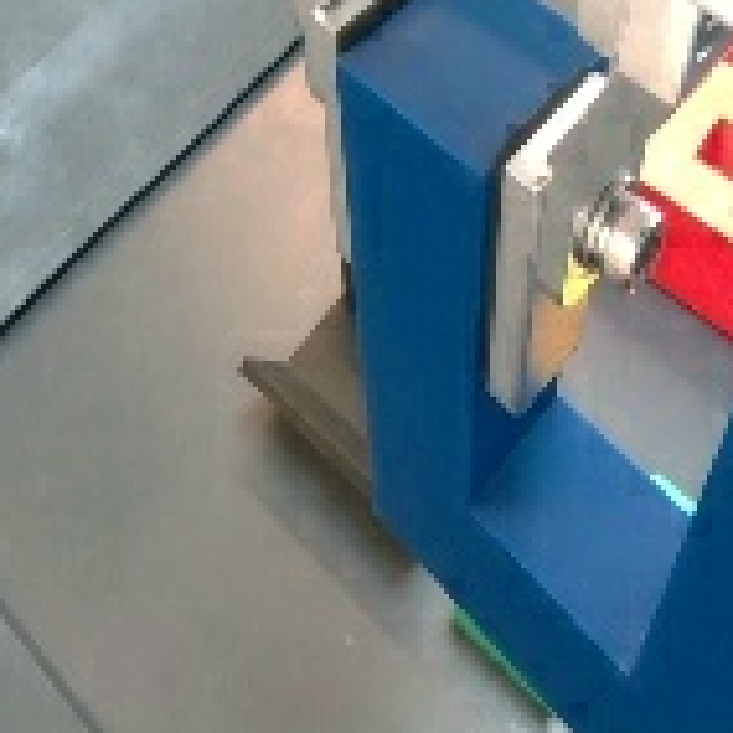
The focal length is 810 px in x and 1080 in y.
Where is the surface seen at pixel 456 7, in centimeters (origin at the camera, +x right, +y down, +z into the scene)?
(1.5, -4.3, 13.3)

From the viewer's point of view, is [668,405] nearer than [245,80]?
Yes

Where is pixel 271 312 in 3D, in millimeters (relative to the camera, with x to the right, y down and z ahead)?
(-57, -24, 494)

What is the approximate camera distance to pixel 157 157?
0.546 meters

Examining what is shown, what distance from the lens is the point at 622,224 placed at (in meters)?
0.113

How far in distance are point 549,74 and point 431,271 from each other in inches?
1.15

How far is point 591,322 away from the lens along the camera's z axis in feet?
1.559

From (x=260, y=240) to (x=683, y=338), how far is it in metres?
0.263

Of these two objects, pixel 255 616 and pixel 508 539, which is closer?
pixel 508 539

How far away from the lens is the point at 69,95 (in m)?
0.523

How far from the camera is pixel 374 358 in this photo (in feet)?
0.533

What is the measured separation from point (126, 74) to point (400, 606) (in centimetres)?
32.0

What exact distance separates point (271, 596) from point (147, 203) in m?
0.233

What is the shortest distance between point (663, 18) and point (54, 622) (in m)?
0.393

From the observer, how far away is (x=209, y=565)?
1.381 ft

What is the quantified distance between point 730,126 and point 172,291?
1.122 ft

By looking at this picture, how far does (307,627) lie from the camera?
0.402m

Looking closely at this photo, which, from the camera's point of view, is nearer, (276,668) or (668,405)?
(276,668)

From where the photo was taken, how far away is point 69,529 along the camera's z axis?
43.6cm

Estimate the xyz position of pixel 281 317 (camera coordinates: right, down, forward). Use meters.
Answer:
(-0.051, -0.021, 0.493)

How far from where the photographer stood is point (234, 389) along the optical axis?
470 mm

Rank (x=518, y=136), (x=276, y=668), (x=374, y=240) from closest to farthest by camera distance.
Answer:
(x=518, y=136)
(x=374, y=240)
(x=276, y=668)

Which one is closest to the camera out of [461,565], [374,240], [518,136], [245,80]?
[518,136]
